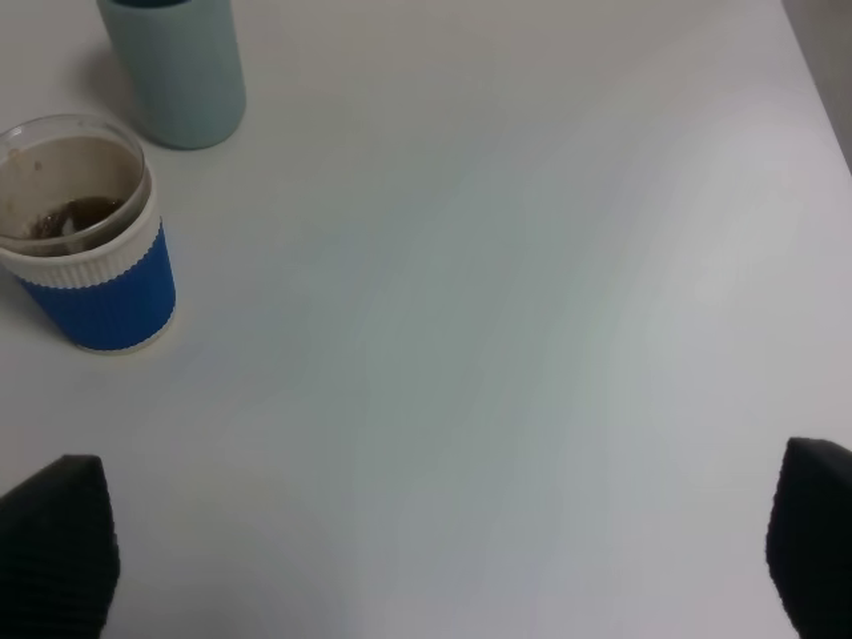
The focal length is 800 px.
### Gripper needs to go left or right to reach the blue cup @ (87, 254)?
Left.

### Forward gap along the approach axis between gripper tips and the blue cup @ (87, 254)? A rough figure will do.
About 20 centimetres.

